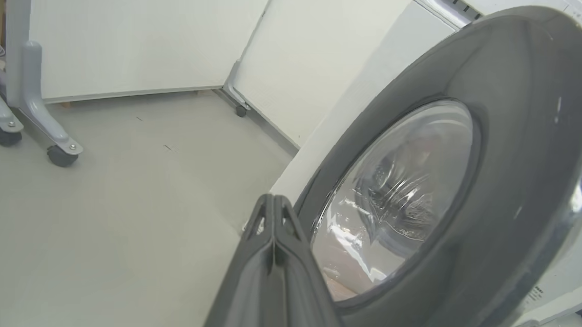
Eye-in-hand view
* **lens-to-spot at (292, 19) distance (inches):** 41
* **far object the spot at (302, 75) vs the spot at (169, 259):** spot at (302, 75)
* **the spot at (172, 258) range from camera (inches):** 20
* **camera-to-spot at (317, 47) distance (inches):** 41
